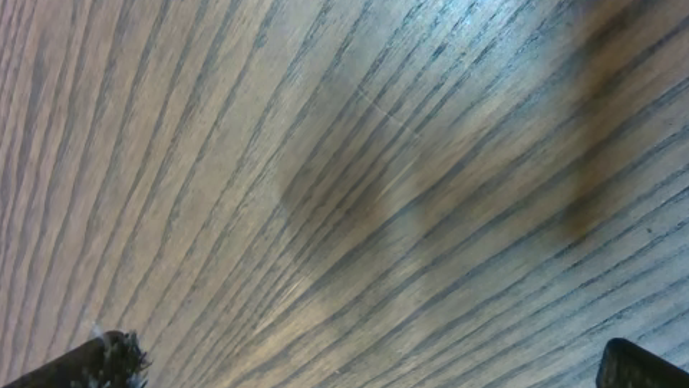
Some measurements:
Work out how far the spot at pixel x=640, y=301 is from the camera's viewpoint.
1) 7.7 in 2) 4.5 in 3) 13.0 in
2
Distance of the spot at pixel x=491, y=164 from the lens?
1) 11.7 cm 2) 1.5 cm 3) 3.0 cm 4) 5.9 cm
1
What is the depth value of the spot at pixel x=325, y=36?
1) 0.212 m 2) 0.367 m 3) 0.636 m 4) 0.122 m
4
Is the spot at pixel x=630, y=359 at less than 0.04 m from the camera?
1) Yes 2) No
2
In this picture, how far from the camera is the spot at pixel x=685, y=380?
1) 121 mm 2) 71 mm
2
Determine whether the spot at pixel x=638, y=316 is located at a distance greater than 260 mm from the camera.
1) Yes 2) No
2
